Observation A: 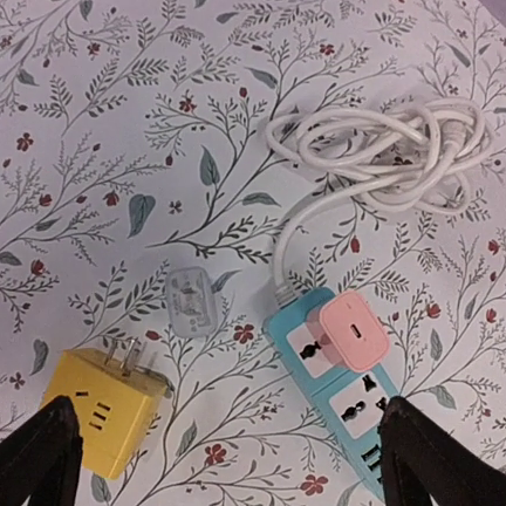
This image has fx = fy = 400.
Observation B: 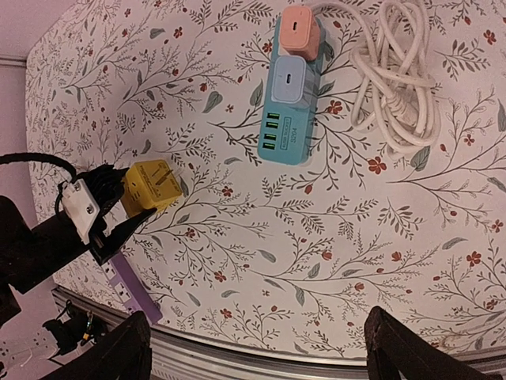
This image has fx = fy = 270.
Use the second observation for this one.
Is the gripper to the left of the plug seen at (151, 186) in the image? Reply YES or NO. NO
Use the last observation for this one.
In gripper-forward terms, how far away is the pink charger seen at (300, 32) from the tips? 17.6 centimeters more.
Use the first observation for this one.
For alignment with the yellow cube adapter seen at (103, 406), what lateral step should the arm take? Roughly 6.9 centimeters to the left for the yellow cube adapter seen at (103, 406).
